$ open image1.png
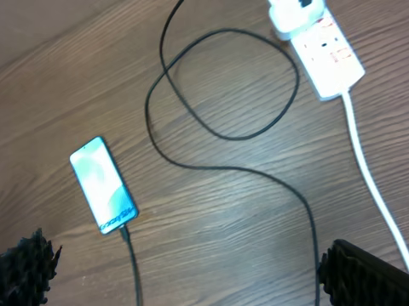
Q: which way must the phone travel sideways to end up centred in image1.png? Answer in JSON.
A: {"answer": "right"}
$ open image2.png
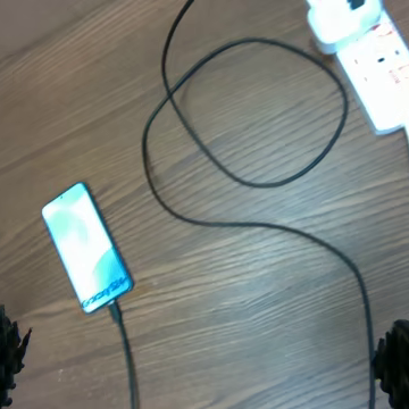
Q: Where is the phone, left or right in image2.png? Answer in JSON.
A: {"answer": "left"}
